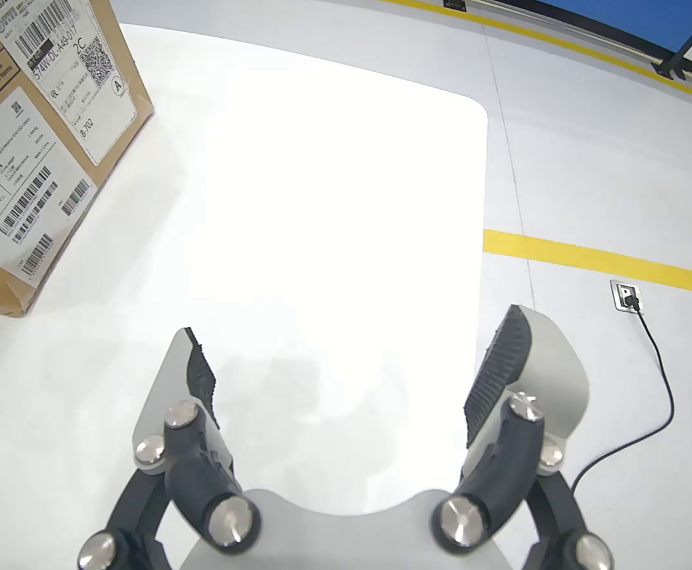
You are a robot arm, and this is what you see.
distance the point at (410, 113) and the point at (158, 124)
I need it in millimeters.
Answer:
263 millimeters
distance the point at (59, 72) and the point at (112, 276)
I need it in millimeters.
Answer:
150 millimeters
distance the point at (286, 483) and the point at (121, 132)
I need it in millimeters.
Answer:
325 millimeters
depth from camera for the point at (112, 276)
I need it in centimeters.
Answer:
24.0 centimeters
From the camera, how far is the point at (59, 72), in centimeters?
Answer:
21.1 centimeters
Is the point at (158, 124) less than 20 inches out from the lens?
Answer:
Yes
